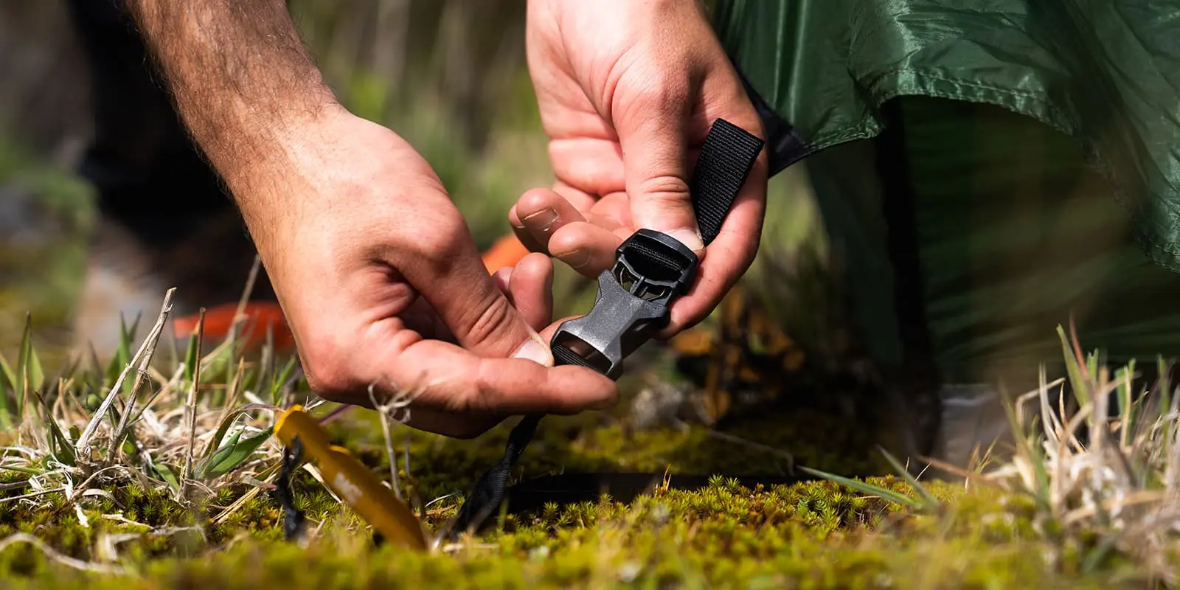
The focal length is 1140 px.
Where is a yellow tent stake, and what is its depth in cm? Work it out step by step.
Location: (352, 481)
Opposite edges: (282, 413), (425, 549)
Size in pixels = √((425 − 282)² + (549 − 413)²) = 197 px
Real size ≈ 6.7 cm
Depth = focal length × real size ÷ size in pixels = 1140 × 6.7 ÷ 197 = 38.8 cm
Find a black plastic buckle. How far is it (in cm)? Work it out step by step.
Location: (628, 304)
Opposite edges: (576, 363), (678, 241)
Size in pixels = √((678 − 576)² + (363 − 241)²) = 159 px
Real size ≈ 6.4 cm
Depth = focal length × real size ÷ size in pixels = 1140 × 6.4 ÷ 159 = 45.9 cm
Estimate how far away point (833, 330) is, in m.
0.68
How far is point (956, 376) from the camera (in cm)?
55.0
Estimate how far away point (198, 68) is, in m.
0.47
